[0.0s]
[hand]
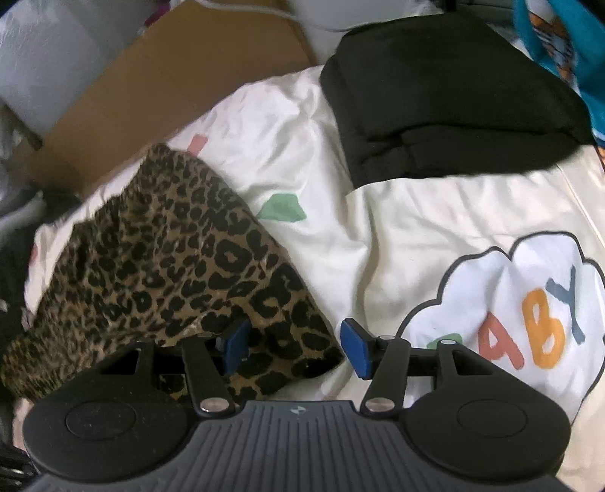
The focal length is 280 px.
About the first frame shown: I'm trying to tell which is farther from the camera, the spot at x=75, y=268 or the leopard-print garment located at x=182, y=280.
spot at x=75, y=268
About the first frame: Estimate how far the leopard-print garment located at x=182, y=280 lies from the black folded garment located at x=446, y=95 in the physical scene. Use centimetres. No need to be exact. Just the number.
28
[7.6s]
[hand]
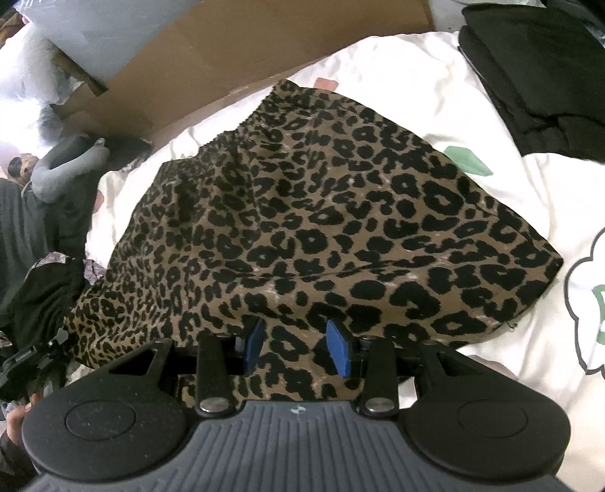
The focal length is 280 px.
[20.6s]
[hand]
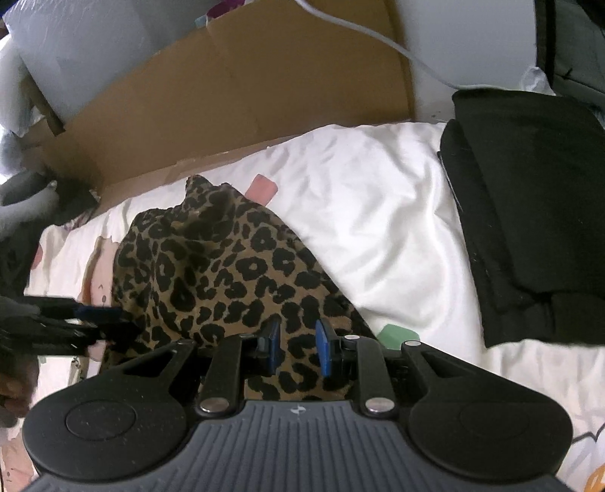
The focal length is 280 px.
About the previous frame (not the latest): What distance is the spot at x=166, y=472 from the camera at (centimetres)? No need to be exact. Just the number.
4
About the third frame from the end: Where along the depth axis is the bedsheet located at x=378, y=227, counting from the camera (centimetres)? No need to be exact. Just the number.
20
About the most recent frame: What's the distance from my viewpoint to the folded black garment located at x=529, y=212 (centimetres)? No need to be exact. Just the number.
16
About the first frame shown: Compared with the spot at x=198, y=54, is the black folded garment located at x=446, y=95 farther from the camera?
Nope.
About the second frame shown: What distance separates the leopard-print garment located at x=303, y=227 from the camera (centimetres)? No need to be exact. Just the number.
25
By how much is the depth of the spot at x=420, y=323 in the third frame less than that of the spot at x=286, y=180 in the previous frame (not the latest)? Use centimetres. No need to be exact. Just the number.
11
